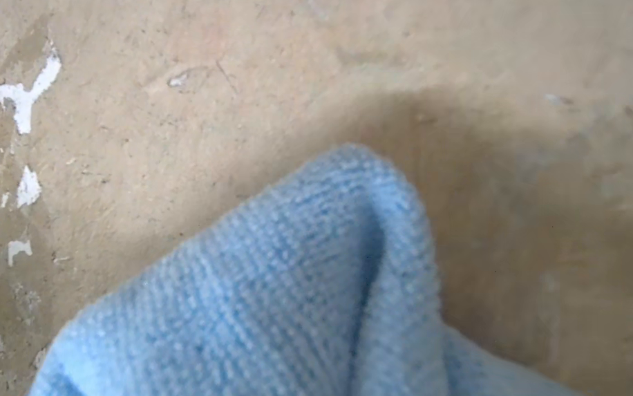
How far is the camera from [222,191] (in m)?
0.125

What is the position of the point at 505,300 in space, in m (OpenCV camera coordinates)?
(0.036, 0.019, 0.097)

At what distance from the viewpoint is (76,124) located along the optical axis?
5.92 inches

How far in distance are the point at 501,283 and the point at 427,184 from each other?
0.023 metres

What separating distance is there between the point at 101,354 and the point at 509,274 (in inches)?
3.05

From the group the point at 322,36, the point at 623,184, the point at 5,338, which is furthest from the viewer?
the point at 5,338

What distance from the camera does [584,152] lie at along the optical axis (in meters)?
0.094

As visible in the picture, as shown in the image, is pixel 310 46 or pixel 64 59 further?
pixel 64 59

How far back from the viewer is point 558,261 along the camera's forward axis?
9.4 centimetres

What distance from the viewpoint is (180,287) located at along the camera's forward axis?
7.4 centimetres

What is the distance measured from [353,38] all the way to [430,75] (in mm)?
20

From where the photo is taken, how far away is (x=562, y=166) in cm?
9.5

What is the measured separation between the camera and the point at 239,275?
0.073m

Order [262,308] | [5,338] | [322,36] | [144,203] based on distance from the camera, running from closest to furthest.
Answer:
[262,308] < [322,36] < [144,203] < [5,338]

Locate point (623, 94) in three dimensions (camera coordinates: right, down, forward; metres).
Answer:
(0.053, -0.017, 0.092)

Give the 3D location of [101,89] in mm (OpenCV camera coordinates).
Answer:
(-71, -33, 146)

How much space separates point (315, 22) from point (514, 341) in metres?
0.079

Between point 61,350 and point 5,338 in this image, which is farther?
point 5,338

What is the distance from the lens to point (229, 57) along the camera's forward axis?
0.126m

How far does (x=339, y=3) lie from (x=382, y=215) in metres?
0.055

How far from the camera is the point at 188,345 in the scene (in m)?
0.068

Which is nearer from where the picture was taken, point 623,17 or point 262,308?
point 262,308
